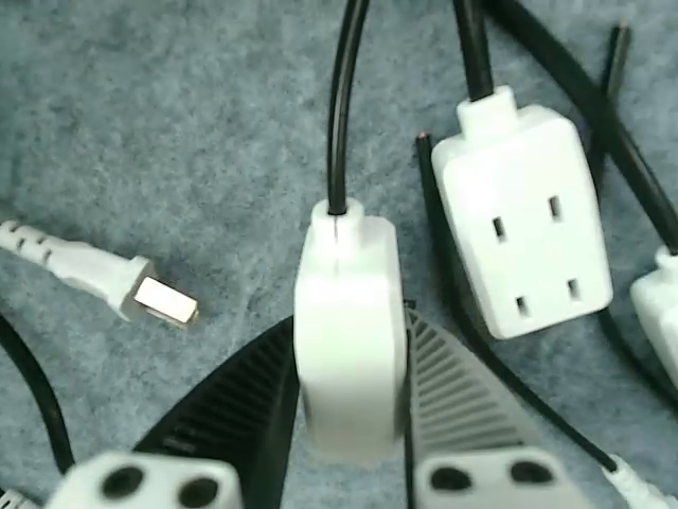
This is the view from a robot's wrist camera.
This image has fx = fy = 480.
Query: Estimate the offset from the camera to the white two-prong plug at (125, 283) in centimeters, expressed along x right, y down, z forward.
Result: (-5.2, 0.7, 11.7)
